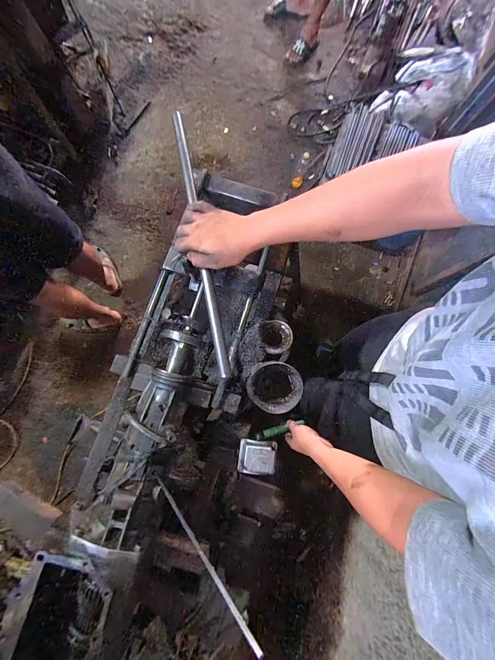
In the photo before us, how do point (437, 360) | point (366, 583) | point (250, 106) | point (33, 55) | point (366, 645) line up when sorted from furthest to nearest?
point (250, 106)
point (33, 55)
point (366, 583)
point (366, 645)
point (437, 360)

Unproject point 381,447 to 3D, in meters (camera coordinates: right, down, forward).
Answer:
(0.243, 0.211, 0.513)

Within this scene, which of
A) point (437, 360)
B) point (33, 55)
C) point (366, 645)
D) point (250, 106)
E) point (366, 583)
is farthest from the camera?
point (250, 106)

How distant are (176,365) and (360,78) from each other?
1929 mm

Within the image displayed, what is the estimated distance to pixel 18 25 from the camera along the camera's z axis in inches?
42.96

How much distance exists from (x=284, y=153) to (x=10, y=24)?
1210 millimetres

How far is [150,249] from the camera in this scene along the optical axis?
1.429 m

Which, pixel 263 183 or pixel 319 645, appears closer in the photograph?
pixel 319 645

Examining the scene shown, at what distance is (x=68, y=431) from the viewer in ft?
4.216

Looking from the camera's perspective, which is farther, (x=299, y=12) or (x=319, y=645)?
(x=299, y=12)

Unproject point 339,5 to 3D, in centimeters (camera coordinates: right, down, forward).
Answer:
(55.1, -194.8, 170.4)

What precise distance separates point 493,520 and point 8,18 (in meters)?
1.914

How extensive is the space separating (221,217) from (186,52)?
1.943m

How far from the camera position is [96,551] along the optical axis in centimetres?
46.6

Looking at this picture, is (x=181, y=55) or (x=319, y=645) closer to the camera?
(x=319, y=645)

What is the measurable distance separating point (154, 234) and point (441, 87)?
152.4 centimetres

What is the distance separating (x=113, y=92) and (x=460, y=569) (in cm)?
203.8

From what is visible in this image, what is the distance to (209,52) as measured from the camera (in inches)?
66.74

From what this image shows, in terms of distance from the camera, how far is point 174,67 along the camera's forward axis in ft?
5.342

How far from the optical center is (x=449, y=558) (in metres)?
0.258

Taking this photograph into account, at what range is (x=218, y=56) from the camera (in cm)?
170.0

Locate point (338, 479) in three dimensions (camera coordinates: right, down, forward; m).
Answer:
(0.146, 0.241, 0.458)

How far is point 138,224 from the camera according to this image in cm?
144.8
